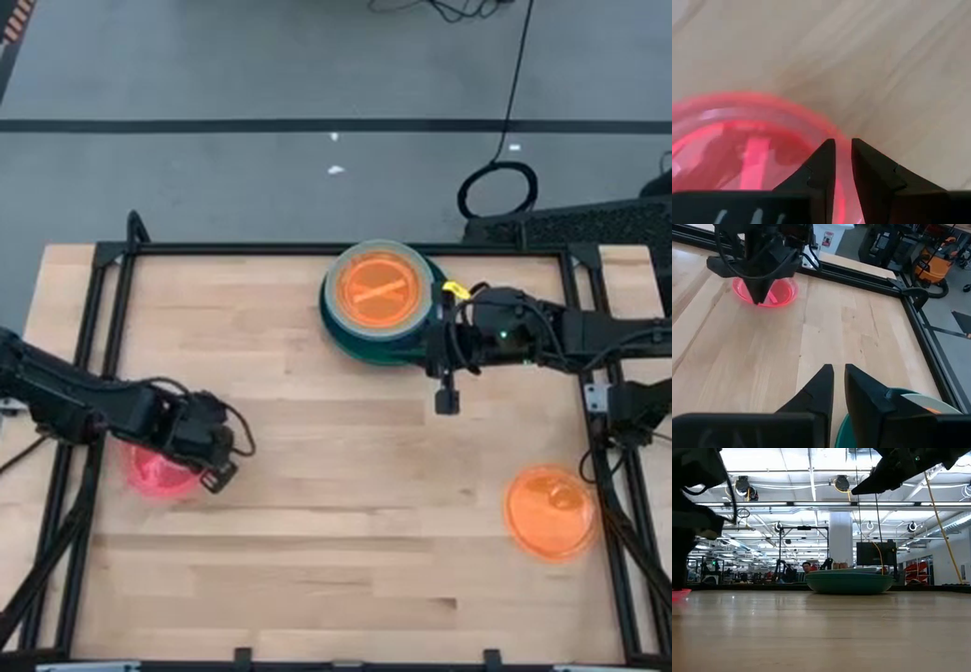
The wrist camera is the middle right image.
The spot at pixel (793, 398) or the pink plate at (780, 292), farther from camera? the pink plate at (780, 292)
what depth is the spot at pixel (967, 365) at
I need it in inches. about 78.7 in
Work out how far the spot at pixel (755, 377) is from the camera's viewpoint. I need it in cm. about 33.2 cm
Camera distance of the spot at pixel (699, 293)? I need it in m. about 0.424 m
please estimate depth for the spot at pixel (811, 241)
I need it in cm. about 55.9 cm
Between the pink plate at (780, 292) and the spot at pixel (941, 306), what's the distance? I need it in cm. about 273.8 cm
